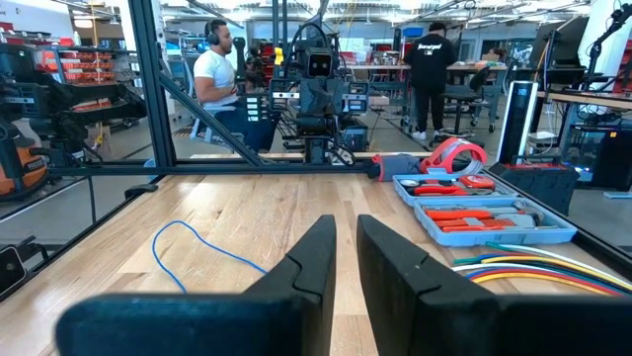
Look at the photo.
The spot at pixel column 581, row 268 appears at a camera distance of 38.7 centimetres.
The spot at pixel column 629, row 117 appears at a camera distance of 285.2 centimetres.
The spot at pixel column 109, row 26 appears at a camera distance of 376.1 centimetres.
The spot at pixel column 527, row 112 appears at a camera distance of 216.8 centimetres.
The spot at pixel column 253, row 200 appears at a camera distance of 61.4 centimetres.
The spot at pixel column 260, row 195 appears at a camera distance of 63.5 centimetres.
